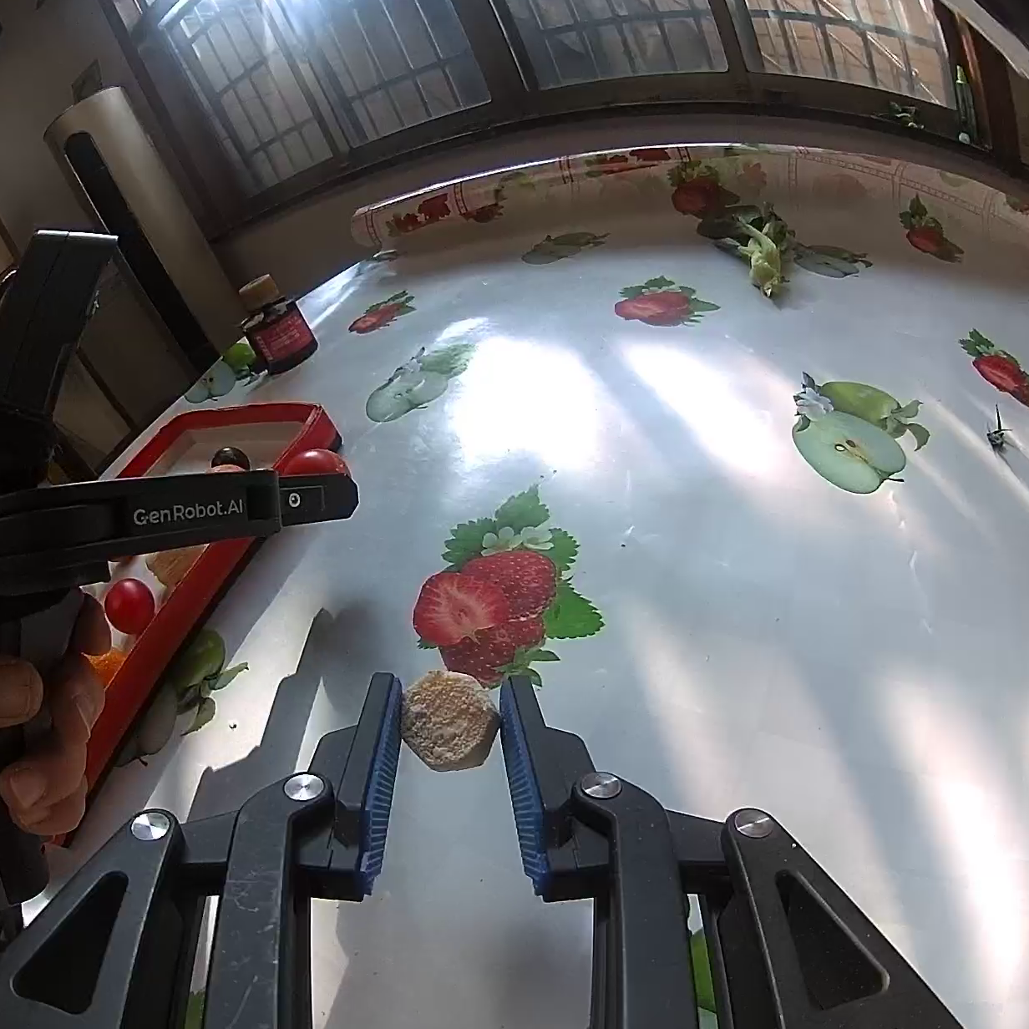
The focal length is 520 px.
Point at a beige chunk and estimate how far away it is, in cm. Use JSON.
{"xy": [448, 732], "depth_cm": 11.7}
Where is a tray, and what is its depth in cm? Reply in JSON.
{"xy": [200, 584], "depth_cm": 24.0}
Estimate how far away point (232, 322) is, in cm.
181.1
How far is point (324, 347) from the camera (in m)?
0.458
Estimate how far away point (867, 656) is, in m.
0.128
